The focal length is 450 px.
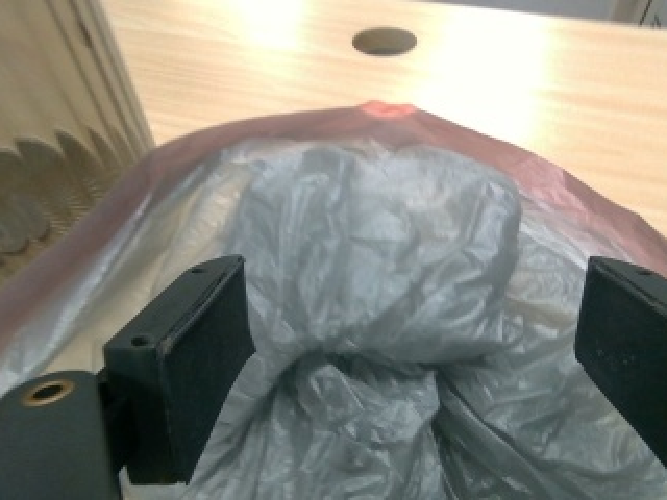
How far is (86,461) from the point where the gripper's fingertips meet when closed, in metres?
0.077

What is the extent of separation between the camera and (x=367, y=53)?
1.124 feet

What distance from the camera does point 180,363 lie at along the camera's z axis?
0.227 ft

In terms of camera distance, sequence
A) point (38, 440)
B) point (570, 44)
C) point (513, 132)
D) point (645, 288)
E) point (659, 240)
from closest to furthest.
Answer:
point (38, 440) → point (645, 288) → point (659, 240) → point (513, 132) → point (570, 44)

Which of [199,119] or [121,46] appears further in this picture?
[121,46]

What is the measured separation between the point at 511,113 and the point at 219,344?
0.815 feet

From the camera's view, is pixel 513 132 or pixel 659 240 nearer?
pixel 659 240

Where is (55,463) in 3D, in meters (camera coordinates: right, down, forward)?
(-0.029, 0.023, 0.050)

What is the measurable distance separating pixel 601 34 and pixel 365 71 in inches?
7.54

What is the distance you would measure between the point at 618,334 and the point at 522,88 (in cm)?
25.1

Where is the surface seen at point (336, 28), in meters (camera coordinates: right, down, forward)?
(0.003, -0.177, 0.362)

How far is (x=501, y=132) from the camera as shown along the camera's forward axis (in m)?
0.258

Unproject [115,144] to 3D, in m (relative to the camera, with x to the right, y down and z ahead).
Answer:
(-0.105, -0.051, 0.228)

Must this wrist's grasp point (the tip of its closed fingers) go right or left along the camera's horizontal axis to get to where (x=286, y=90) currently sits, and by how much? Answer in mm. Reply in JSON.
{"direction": "left", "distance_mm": 48}

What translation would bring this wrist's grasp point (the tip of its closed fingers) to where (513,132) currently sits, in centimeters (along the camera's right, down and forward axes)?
(8.8, -7.6, 14.7)

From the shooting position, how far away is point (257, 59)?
1.098 feet

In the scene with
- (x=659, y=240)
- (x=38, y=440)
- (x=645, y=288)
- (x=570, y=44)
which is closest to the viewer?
(x=38, y=440)

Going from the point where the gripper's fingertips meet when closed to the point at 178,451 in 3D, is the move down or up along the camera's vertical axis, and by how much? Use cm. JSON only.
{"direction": "down", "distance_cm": 2.3}

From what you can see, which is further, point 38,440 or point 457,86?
point 457,86

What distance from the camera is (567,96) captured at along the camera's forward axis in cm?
28.0

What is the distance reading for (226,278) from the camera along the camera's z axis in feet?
0.291

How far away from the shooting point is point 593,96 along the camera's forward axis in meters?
0.278

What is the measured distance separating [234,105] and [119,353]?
25.7 centimetres

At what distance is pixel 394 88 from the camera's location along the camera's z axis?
29.6 centimetres

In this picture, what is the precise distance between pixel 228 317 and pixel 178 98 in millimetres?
258

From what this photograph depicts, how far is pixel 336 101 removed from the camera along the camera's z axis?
0.955 ft
